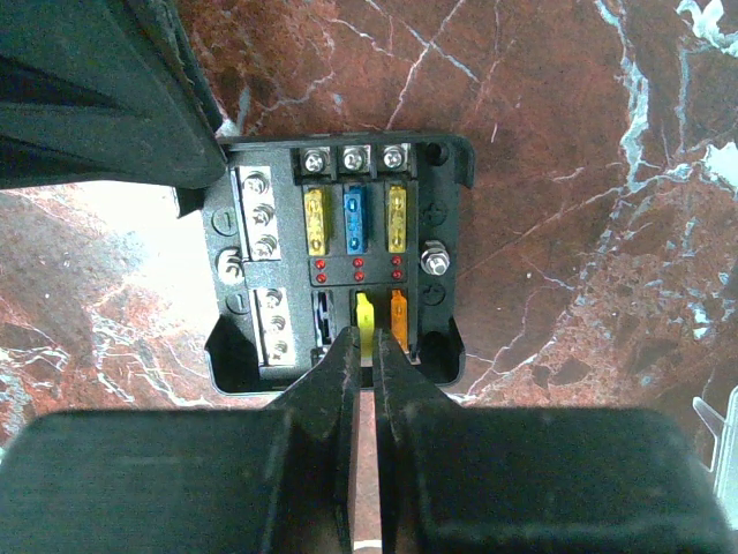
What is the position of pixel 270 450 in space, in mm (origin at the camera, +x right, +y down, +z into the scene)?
(-7, 12, 32)

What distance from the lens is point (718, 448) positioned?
190mm

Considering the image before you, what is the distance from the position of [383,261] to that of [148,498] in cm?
12.3

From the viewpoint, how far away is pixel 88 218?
0.165 m

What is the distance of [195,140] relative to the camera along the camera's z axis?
4.30 inches

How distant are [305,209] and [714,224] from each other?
6.11 inches

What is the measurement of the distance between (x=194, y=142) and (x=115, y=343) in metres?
0.115

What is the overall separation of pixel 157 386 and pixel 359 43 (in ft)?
0.519

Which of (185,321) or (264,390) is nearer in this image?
(264,390)

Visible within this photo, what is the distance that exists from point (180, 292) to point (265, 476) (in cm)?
16.1

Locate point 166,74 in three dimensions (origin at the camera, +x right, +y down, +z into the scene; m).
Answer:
(-0.040, -0.040, 0.086)

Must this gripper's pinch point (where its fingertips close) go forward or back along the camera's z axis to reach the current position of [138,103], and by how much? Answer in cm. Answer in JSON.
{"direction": "back", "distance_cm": 5.6}

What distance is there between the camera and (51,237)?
0.168 metres

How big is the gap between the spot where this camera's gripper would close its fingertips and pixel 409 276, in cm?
2.7

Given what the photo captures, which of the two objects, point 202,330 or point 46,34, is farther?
point 202,330

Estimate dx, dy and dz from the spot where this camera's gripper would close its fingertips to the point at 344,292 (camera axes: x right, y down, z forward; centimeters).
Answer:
(-0.4, -1.4, 0.2)

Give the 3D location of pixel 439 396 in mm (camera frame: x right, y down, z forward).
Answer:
(13, 22, 88)

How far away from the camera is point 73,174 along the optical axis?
0.104 meters

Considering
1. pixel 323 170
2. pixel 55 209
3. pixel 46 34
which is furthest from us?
pixel 55 209

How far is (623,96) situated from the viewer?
0.153m

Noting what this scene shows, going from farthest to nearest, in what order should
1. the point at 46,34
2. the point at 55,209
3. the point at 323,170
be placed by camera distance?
the point at 55,209, the point at 323,170, the point at 46,34

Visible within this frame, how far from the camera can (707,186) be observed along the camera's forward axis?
0.544ft

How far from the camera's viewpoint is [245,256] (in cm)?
14.5

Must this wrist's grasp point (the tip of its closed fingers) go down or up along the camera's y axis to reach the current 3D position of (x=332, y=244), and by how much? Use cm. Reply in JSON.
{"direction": "up", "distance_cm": 3.0}

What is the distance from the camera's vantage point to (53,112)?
85mm

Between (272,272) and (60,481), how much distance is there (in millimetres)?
118
